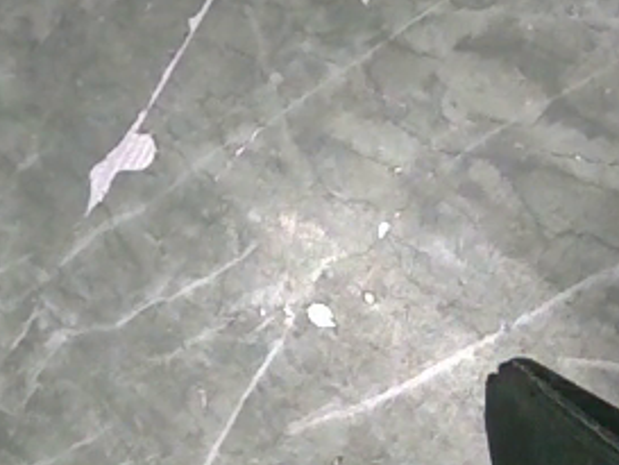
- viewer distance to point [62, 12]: 0.311 m
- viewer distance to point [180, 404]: 0.283 m
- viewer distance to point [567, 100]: 0.225 m
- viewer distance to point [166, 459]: 0.286 m
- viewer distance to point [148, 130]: 0.291 m
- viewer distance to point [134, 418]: 0.293 m
